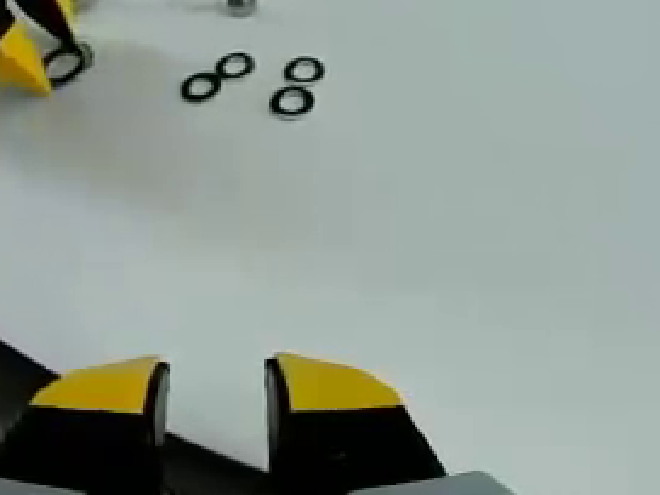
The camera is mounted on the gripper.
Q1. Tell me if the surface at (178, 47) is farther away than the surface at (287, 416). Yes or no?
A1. yes

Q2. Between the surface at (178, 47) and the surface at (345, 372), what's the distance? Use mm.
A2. 200

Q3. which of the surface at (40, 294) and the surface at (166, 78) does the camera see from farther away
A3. surface at (166, 78)

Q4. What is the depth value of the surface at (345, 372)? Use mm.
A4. 109

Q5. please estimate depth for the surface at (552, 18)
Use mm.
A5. 245

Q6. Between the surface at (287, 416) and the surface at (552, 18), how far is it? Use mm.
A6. 251

